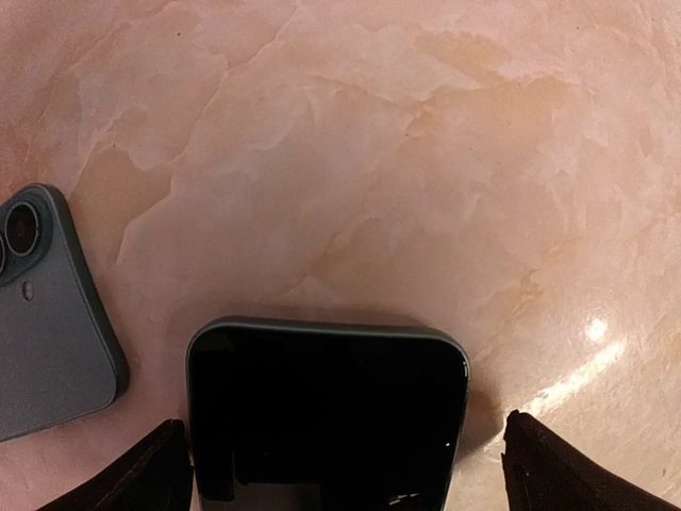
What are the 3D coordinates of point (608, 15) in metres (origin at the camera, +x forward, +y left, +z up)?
(0.095, -0.099, 0.090)

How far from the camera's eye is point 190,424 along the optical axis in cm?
8.9

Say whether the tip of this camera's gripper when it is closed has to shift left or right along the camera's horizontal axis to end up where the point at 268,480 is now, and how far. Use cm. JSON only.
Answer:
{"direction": "left", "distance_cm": 2.2}

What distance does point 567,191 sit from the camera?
0.10m

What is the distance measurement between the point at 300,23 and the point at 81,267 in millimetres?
93

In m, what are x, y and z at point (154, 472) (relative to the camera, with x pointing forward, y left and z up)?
(0.073, 0.045, -0.053)

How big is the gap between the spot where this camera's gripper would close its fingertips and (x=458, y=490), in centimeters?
4.4

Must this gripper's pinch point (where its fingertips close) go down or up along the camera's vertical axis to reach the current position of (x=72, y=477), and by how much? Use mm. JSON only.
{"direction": "down", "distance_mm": 31}

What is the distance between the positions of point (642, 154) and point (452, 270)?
3.30 inches

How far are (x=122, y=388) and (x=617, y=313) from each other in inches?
6.12

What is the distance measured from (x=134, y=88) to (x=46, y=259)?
56 mm

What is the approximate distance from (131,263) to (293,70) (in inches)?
2.72

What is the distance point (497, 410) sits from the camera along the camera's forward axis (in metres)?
0.10

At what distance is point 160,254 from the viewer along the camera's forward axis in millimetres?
94

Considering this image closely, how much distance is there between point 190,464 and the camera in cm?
9.6

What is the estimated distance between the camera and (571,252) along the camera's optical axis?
0.10 metres

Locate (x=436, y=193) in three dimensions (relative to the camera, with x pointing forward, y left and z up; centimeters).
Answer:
(9.6, -2.5, 1.7)

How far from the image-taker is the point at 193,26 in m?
0.09

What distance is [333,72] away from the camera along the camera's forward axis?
9.3 cm

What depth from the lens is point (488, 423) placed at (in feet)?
0.33

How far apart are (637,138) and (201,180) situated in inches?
5.54

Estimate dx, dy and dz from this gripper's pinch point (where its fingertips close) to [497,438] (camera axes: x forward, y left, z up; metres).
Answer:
(0.006, -0.047, -0.005)
